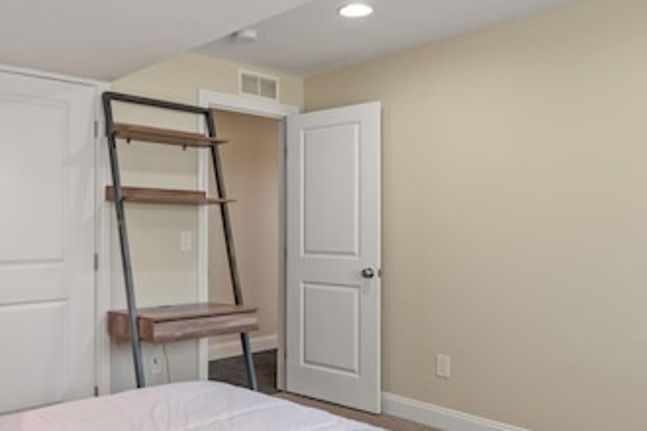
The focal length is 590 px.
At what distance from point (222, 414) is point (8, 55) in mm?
2055

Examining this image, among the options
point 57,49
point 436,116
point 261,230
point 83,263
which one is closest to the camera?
point 57,49

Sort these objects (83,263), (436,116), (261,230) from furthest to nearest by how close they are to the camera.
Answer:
(261,230) → (436,116) → (83,263)

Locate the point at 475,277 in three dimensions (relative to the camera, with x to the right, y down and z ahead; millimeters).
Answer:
(824, 350, 3432)

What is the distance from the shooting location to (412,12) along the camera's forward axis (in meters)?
3.12

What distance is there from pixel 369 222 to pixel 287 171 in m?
0.75

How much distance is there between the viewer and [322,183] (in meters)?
3.96

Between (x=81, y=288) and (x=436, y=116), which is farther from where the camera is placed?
(x=436, y=116)

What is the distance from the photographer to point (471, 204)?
11.3ft

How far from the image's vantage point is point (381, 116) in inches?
151

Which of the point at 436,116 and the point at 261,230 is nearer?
the point at 436,116

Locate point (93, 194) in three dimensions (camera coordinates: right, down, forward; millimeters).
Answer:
(-1273, -114, 3108)

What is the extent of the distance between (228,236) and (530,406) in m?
1.87

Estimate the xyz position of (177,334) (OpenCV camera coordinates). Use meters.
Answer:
(-0.76, 0.62, 2.96)

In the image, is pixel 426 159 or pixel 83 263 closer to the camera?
pixel 83 263

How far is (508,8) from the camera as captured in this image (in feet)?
10.3

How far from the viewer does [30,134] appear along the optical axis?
2875 mm

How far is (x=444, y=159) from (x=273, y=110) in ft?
3.98

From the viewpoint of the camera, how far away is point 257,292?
580cm

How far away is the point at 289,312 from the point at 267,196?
6.47ft

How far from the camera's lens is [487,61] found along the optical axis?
3.41 meters

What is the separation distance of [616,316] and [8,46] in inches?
121

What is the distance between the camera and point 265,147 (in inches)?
234
